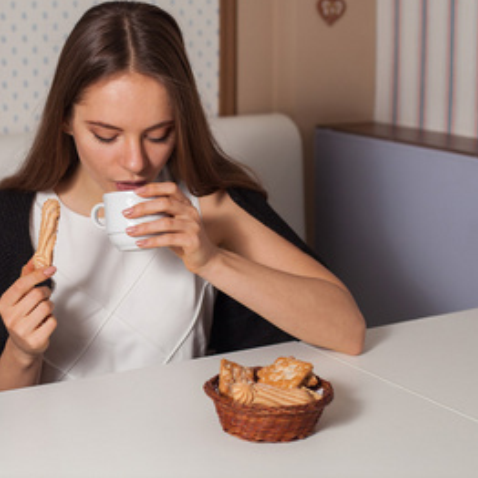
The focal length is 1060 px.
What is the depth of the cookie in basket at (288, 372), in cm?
115.1
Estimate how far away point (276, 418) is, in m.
1.096
